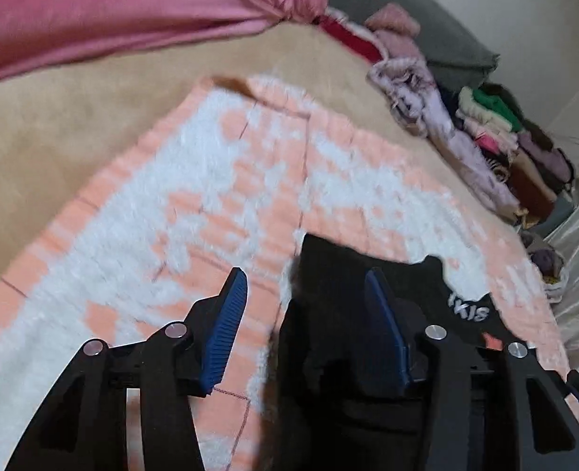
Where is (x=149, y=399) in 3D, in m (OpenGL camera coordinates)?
(-0.032, -0.038, -0.054)

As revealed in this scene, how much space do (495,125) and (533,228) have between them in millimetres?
775

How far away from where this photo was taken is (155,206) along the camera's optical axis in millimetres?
187

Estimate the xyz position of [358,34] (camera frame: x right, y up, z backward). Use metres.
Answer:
(0.347, 1.025, -1.202)

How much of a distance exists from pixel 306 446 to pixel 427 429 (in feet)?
0.350

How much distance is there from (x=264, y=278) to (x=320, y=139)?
0.809 feet

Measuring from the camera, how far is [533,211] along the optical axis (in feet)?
4.629

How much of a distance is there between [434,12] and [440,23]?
8.6cm

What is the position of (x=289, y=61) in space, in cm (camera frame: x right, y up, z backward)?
(-0.3, 38.7, -56.9)

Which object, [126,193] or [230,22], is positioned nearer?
[126,193]

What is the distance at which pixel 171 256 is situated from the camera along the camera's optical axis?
0.172m

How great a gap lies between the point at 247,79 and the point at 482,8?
2137 mm

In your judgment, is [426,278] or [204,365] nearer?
[204,365]

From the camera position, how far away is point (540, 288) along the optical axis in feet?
1.914

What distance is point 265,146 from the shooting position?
300 mm

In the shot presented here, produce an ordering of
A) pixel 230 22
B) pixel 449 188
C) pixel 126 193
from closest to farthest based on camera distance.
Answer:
pixel 126 193 → pixel 230 22 → pixel 449 188

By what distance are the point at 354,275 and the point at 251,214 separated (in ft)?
0.305

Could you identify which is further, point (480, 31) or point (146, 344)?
point (480, 31)

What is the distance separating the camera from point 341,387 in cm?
14.2

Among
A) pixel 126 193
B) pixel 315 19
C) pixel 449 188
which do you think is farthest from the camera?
pixel 315 19

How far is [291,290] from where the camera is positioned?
0.206m

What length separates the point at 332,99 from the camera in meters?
0.538

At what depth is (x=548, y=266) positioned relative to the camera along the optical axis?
1.154 meters
